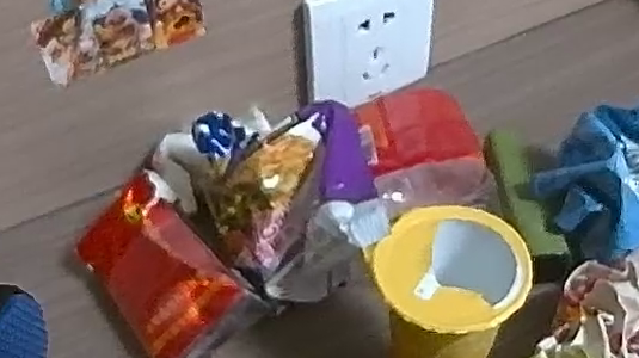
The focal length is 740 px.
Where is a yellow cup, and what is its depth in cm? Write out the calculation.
Position in the image: (450, 270)
Endpoints: (389, 319), (530, 290)
Size in the image = √((530 − 389)² + (319 − 290)²) = 144 px
True size ≈ 5.0 cm
Distance = focal length × true size / size in the image = 740 × 5.0 / 144 = 25.7 cm
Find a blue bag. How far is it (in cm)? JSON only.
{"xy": [630, 184], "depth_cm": 31.1}
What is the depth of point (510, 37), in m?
0.506
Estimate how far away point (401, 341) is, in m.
0.255
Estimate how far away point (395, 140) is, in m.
0.369
